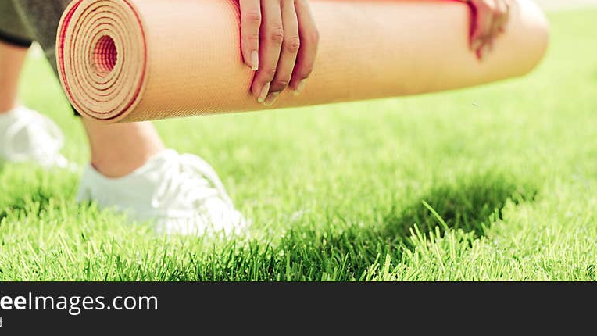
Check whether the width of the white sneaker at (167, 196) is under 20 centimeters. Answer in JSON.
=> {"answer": true}
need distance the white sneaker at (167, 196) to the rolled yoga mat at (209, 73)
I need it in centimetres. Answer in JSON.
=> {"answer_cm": 32}
